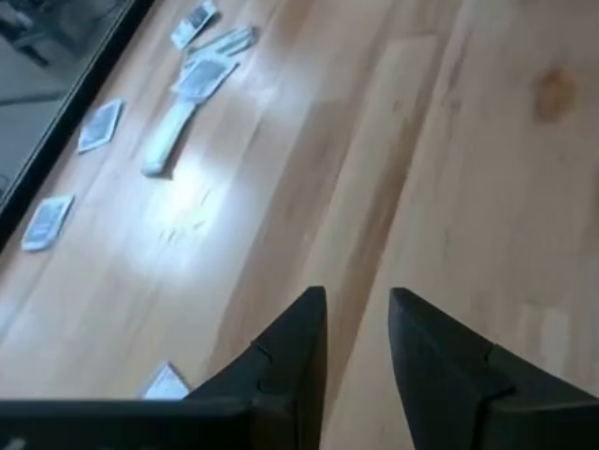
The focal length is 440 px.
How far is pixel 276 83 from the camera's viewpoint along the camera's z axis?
1.135 feet

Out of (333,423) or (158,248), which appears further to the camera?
(158,248)

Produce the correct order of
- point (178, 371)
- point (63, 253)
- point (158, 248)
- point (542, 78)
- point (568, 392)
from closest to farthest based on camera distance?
point (568, 392) < point (542, 78) < point (178, 371) < point (158, 248) < point (63, 253)

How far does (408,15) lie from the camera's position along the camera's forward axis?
30.4 centimetres

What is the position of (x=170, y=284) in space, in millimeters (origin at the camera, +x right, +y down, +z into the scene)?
(-87, 40, 300)

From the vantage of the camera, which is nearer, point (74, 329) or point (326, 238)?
point (326, 238)

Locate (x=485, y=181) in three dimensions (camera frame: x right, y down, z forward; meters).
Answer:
(0.093, -0.022, 0.215)

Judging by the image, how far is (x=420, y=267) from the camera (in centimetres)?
21.2

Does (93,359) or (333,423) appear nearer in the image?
(333,423)

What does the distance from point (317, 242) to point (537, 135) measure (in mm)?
127

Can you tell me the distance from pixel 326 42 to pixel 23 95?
3.754 metres

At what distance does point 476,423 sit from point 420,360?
0.020 meters

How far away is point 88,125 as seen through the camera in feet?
1.589

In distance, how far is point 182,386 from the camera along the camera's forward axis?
9.90 inches

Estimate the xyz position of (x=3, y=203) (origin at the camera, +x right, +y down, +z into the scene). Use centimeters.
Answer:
(-30.7, -2.2, 47.0)

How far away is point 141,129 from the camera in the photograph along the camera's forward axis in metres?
0.422

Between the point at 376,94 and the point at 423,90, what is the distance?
3.1 centimetres

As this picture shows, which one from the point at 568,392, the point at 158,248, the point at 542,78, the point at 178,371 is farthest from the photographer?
the point at 158,248

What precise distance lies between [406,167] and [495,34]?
9.9cm

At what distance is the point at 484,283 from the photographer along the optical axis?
0.192 metres

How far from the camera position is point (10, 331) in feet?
1.237

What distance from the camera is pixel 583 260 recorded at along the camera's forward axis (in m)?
0.175

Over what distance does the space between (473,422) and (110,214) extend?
374 mm
